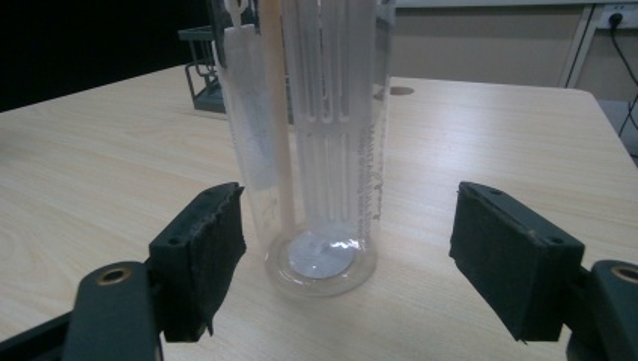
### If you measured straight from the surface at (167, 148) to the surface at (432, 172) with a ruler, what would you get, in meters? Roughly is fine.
0.28

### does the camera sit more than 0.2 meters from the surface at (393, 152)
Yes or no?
yes

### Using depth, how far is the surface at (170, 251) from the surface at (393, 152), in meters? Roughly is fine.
0.28

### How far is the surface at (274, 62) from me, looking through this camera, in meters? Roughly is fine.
0.12

